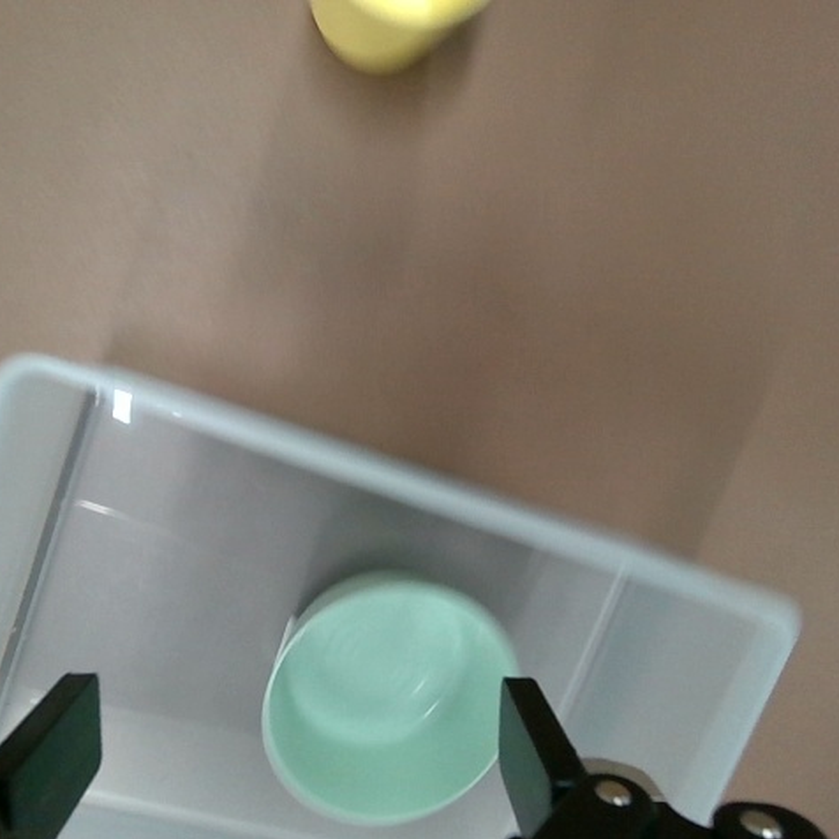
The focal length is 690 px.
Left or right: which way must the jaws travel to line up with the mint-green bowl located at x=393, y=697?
right
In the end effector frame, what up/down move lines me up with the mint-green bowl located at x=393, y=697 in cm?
down: 8.7 cm
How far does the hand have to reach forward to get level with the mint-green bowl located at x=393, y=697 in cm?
17.2 cm
